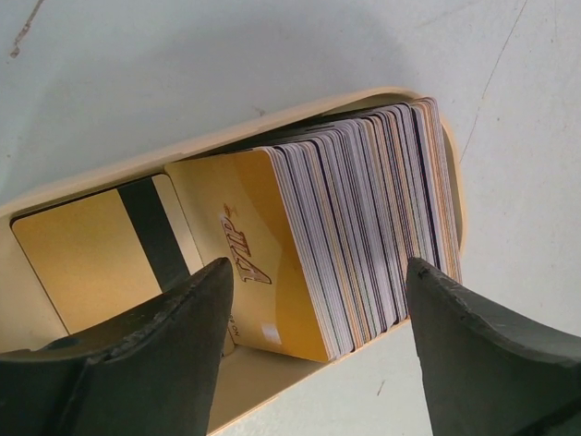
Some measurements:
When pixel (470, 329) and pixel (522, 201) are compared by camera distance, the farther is pixel (522, 201).
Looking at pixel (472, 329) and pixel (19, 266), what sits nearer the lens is pixel (472, 329).
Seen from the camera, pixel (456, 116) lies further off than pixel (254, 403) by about 6.4 cm.
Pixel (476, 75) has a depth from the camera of 21.6 cm.
